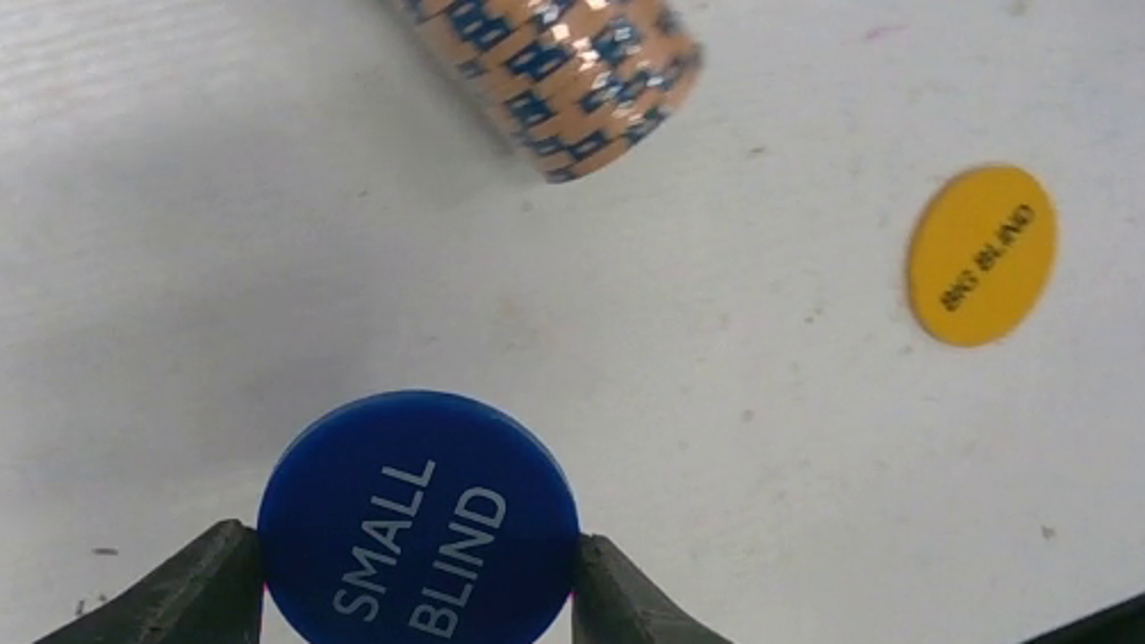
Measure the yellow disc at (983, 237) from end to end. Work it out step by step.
Real size ≈ 4.7 cm
Endpoints: (983, 167), (983, 342)
Apparent size = 342 - 167 = 175 px
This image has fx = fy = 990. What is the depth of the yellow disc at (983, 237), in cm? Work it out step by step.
Distance = focal length × real size / apparent size = 990 × 4.7 / 175 = 26.6 cm
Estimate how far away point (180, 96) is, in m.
0.19
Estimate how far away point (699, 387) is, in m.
0.25
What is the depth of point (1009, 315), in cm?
27.1
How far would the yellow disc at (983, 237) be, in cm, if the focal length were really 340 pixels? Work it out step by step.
Distance = focal length × real size / apparent size = 340 × 4.7 / 175 = 9.1 cm
